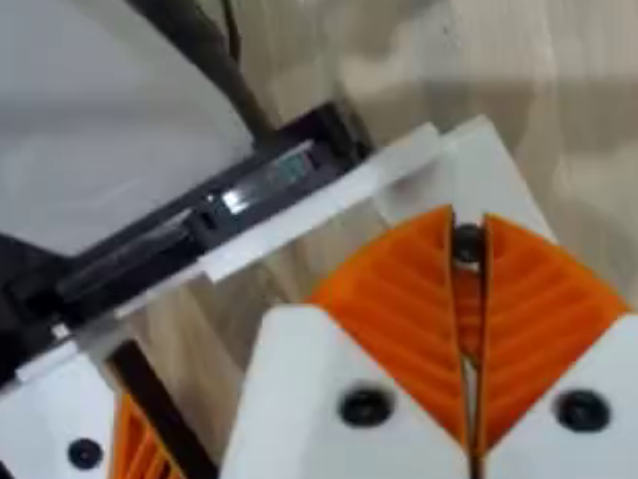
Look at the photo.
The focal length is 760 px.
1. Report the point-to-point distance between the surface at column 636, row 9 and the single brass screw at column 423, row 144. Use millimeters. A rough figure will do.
No single brass screw visible
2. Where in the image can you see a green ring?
No green ring visible
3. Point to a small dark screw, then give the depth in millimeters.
column 465, row 242, 180 millimeters
